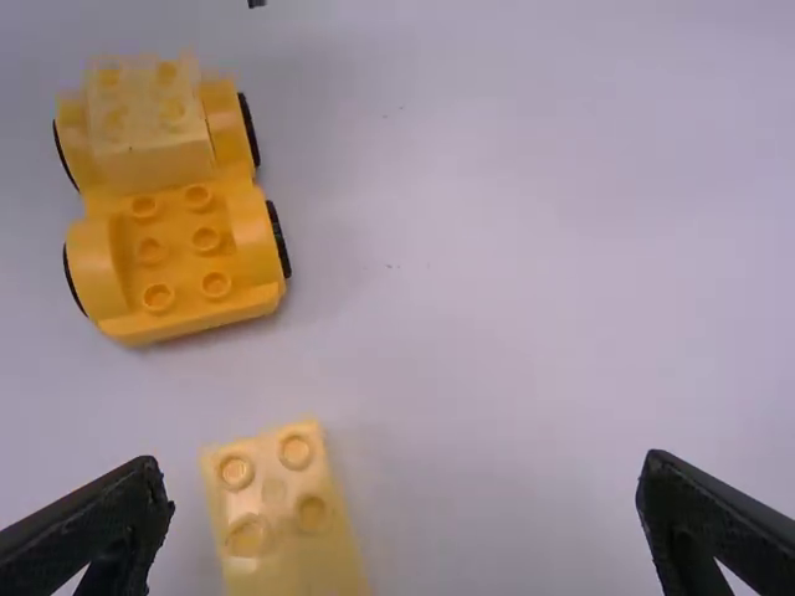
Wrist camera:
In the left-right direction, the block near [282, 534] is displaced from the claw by 3.0 cm to the left.
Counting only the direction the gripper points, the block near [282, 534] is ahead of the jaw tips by 1.3 cm.
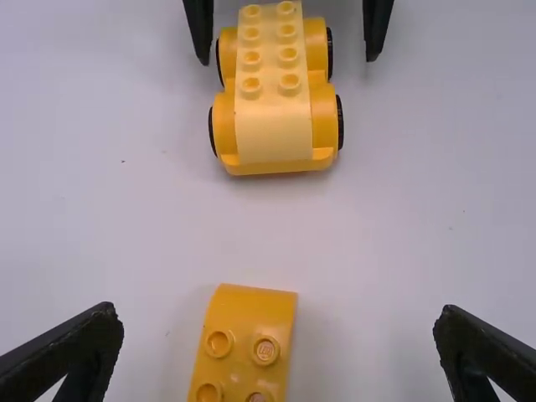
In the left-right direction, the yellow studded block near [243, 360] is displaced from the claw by 1.1 cm to the left.
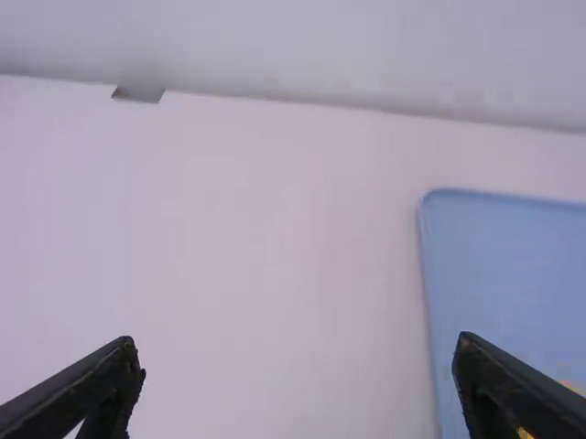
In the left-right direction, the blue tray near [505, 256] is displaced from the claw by 20.7 cm to the right.
